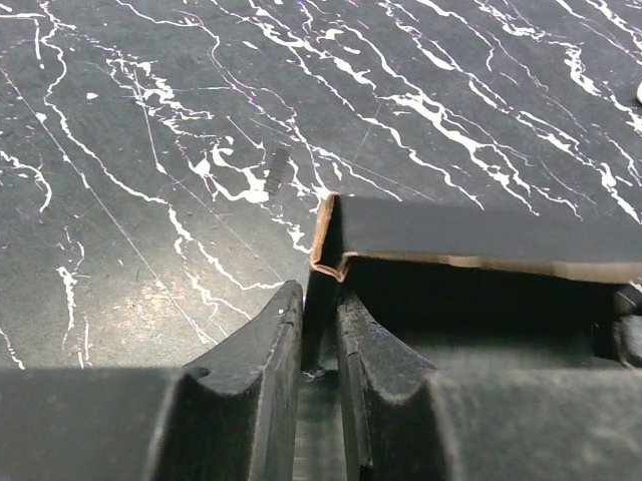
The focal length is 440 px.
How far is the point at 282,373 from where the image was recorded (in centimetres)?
8.0

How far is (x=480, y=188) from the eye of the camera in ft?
0.812

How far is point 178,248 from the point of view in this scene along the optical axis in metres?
0.189

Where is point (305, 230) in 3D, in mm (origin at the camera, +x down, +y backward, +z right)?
(-5, -208, -7)

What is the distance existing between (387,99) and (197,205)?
143 millimetres

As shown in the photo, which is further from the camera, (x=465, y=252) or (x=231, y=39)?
(x=231, y=39)

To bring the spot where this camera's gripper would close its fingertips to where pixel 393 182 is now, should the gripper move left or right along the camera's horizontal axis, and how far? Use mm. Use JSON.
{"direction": "right", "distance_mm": 41}

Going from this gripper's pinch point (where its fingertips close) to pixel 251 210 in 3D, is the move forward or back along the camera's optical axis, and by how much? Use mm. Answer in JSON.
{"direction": "forward", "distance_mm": 58}

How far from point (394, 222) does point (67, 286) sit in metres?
0.134

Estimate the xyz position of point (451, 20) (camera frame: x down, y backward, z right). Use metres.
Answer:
(-0.177, -0.346, 0.105)

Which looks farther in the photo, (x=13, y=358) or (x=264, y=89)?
(x=264, y=89)

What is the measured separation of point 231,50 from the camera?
0.270 m

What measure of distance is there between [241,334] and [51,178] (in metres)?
0.148

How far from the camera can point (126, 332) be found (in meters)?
0.166

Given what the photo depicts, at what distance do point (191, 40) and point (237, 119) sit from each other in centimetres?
7.3

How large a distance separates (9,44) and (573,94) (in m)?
0.370

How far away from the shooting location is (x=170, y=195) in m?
0.203

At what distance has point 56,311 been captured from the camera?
0.541ft

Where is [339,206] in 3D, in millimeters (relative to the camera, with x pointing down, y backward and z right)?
(-9, -116, 5)

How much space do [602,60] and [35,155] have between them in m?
0.421

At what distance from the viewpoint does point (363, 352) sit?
89 millimetres

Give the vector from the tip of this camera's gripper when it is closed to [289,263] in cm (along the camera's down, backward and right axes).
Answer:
(-0.9, -4.7, -1.3)

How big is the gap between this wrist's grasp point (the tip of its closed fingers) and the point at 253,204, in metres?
0.078

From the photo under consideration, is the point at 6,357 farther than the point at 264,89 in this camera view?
No

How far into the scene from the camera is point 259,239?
0.657 ft

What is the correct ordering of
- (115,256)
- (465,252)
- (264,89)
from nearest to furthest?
(465,252) < (115,256) < (264,89)

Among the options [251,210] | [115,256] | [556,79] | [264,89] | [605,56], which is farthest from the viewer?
[605,56]
